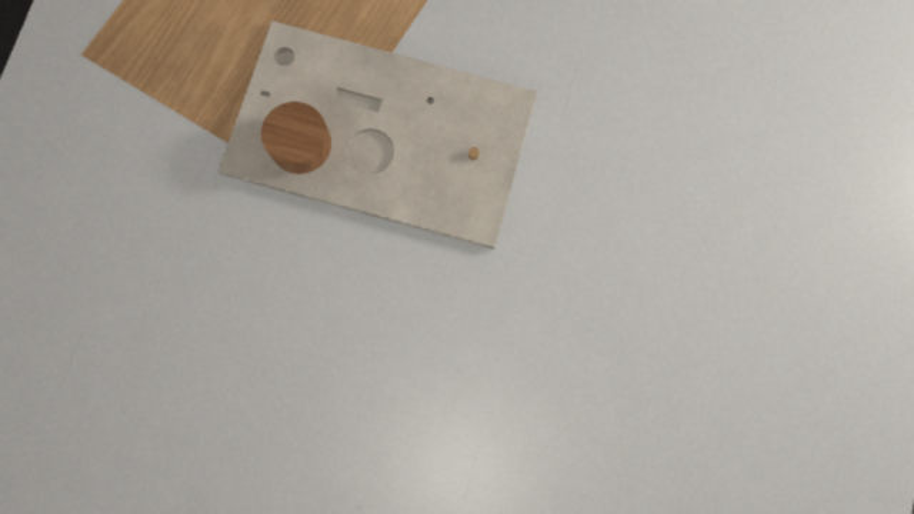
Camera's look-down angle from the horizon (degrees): 79
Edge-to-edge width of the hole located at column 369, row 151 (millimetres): 36
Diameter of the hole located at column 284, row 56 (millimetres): 15
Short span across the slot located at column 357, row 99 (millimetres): 11
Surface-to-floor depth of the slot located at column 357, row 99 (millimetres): 4
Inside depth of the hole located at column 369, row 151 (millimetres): 4
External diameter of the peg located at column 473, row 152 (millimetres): 8
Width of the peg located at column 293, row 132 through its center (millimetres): 46
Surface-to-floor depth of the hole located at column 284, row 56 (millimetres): 7
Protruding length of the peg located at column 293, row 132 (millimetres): 24
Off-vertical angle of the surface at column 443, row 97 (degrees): 90
